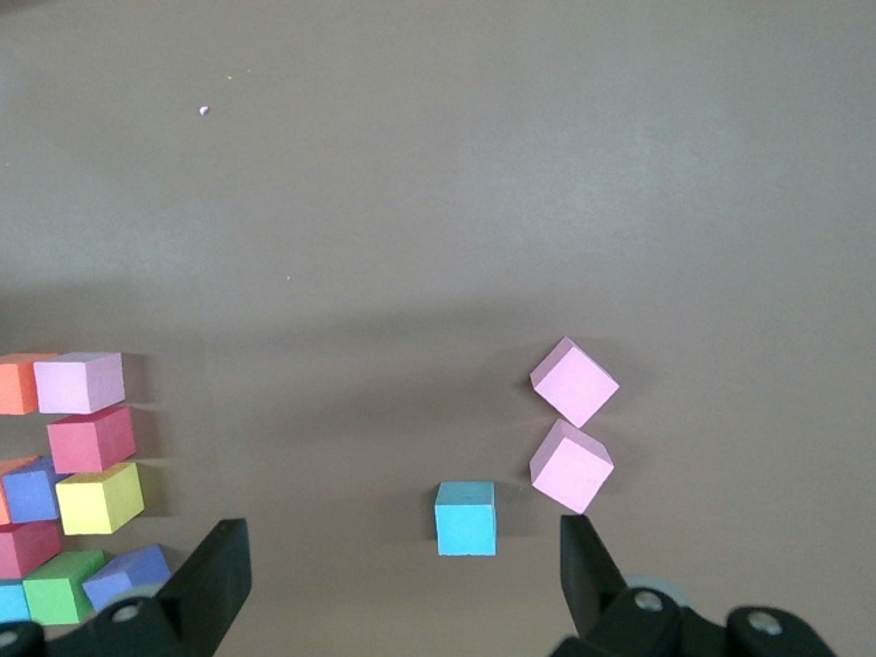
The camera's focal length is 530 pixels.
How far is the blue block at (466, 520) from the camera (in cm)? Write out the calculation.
Actual span ≈ 7.7 cm
Edge pixels: (466, 482), (466, 555)
Span in pixels = 555 - 482 = 73 px
Distance = focal length * actual span / span in pixels = 530 * 7.7 / 73 = 55.9 cm
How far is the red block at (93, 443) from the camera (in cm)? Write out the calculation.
Actual span ≈ 6.5 cm
Edge pixels: (87, 415), (99, 471)
Span in pixels = sqrt((99 - 87)^2 + (471 - 415)^2) = 57 px
Distance = focal length * actual span / span in pixels = 530 * 6.5 / 57 = 60.4 cm
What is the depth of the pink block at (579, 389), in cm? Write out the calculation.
Actual span ≈ 7.0 cm
Edge pixels: (546, 359), (598, 406)
Span in pixels = sqrt((598 - 546)^2 + (406 - 359)^2) = 70 px
Distance = focal length * actual span / span in pixels = 530 * 7.0 / 70 = 53.0 cm
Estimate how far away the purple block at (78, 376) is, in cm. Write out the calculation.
Actual span ≈ 6.9 cm
Edge pixels: (77, 353), (82, 413)
Span in pixels = sqrt((82 - 77)^2 + (413 - 353)^2) = 60 px
Distance = focal length * actual span / span in pixels = 530 * 6.9 / 60 = 61.0 cm
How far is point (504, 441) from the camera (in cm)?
60.0
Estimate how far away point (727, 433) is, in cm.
57.1
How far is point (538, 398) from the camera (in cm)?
58.8
